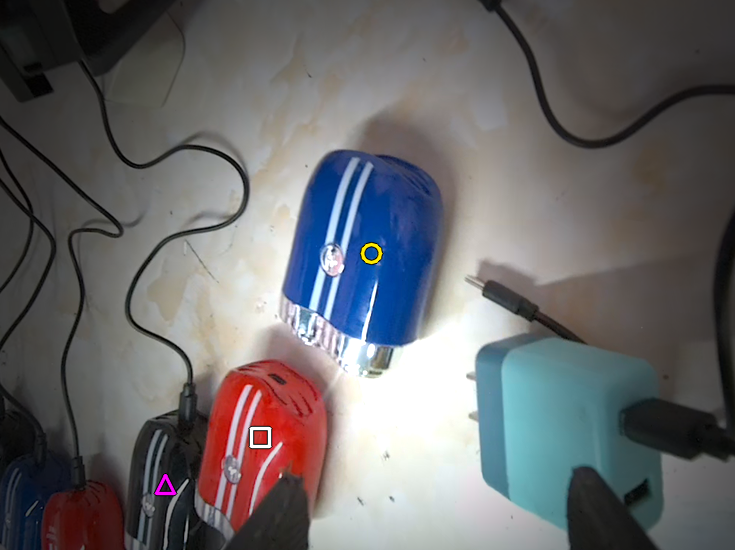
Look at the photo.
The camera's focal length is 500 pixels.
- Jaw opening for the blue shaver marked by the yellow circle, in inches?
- 2.1 inches
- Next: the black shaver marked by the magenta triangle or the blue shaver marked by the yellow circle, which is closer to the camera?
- the blue shaver
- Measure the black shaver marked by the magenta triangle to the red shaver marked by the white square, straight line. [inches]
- 3.1 inches
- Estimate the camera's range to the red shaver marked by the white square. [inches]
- 7.8 inches
